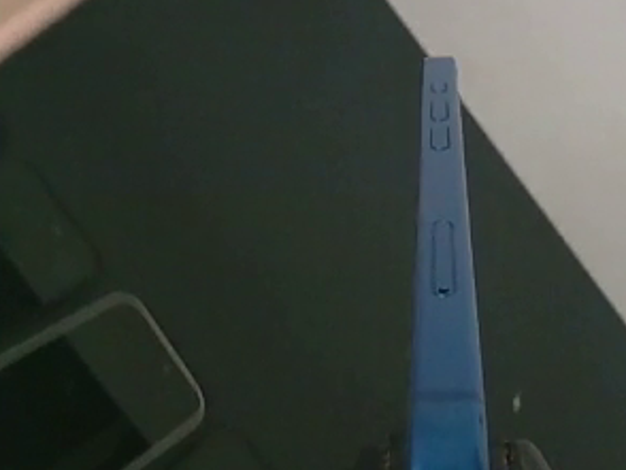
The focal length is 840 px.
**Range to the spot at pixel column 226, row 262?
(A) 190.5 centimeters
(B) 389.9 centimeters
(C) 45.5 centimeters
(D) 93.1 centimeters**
(C) 45.5 centimeters

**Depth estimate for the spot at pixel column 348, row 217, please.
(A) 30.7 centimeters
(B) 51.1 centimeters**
(B) 51.1 centimeters

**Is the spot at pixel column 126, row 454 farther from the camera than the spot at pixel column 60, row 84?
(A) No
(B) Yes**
(A) No

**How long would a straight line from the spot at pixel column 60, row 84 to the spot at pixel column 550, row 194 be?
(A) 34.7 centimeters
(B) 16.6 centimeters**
(A) 34.7 centimeters

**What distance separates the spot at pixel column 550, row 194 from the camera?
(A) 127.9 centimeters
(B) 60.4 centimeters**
(B) 60.4 centimeters

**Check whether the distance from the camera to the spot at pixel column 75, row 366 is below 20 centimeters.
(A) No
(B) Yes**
(A) No

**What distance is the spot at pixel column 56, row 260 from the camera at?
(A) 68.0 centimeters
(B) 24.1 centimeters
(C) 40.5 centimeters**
(C) 40.5 centimeters

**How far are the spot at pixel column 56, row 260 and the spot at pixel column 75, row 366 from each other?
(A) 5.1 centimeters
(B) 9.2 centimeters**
(A) 5.1 centimeters

